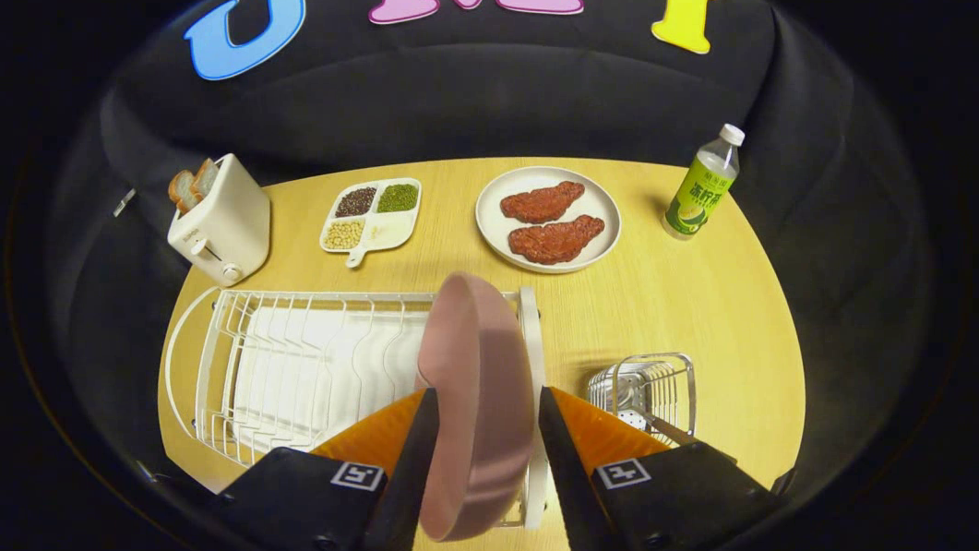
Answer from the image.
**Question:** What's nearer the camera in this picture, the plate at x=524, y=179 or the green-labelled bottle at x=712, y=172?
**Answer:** the green-labelled bottle

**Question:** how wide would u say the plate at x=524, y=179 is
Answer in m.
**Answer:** 0.194 metres

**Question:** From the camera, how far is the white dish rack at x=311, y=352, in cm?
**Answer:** 30.3 centimetres

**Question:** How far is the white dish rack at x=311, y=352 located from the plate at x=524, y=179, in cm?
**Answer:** 40.0 centimetres

